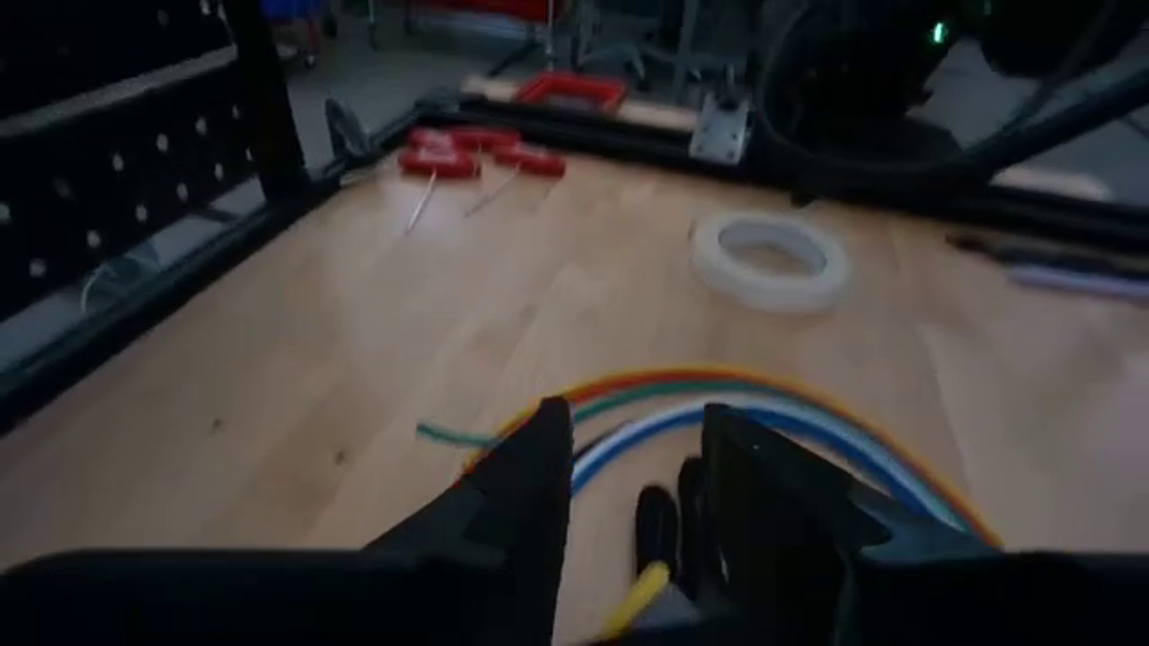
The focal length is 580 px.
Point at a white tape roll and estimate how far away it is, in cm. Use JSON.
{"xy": [772, 293], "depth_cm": 42.3}
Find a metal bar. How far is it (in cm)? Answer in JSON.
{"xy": [270, 124], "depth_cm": 43.2}
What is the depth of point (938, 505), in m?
0.287
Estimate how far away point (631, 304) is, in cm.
40.7
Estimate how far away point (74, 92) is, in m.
0.300
